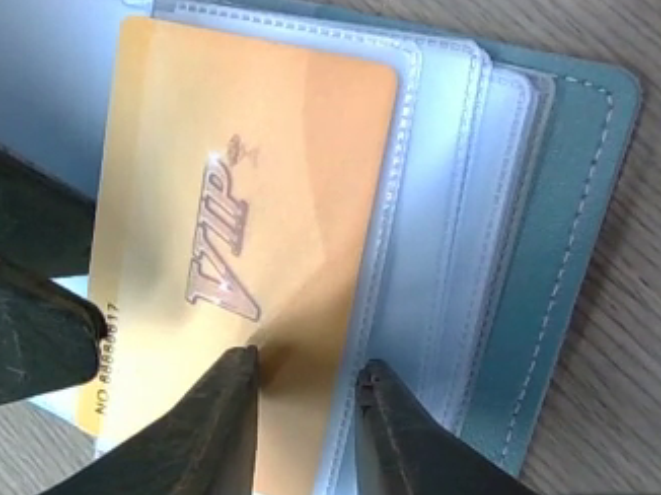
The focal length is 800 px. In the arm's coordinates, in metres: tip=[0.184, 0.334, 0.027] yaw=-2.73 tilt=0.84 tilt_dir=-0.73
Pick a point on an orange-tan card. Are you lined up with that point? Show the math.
Orange-tan card: at (244, 147)
Going straight down, the gripper lands at: (302, 375)
Error right in the picture ≈ -0.009 m
Error up in the picture ≈ 0.042 m
Picture right, in the arm's axes = (cos(yaw), sin(yaw)) = (cos(-2.73), sin(-2.73)) = (-0.916, -0.400)
Picture up, in the arm's axes = (-sin(yaw), cos(yaw)) = (0.400, -0.916)
Move = error right * picture right + error up * picture up = -0.009 * (-0.916, -0.400) + 0.042 * (0.400, -0.916) = (0.025, -0.035) m
Goal = tip + move = (0.184, 0.334) + (0.025, -0.035) = (0.209, 0.299) m
Distance to move = sqrt(0.025^2 + (-0.035)^2) = 0.043 m
Lined up (within 0.02 m)? 0.043 >= 0.02, so no
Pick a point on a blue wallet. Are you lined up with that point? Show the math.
Blue wallet: at (572, 106)
Going straight down, the gripper lands at: (302, 375)
Error right in the picture ≈ 0.046 m
Error up in the picture ≈ 0.049 m
Picture right, in the arm's axes = (cos(yaw), sin(yaw)) = (cos(-2.73), sin(-2.73)) = (-0.916, -0.400)
Picture up, in the arm's axes = (-sin(yaw), cos(yaw)) = (0.400, -0.916)
Move = error right * picture right + error up * picture up = 0.046 * (-0.916, -0.400) + 0.049 * (0.400, -0.916) = (-0.023, -0.063) m
Goal = tip + move = (0.184, 0.334) + (-0.023, -0.063) = (0.161, 0.271) m
Distance to move = sqrt((-0.023)^2 + (-0.063)^2) = 0.067 m
Lined up (within 0.02 m)? 0.067 >= 0.02, so no
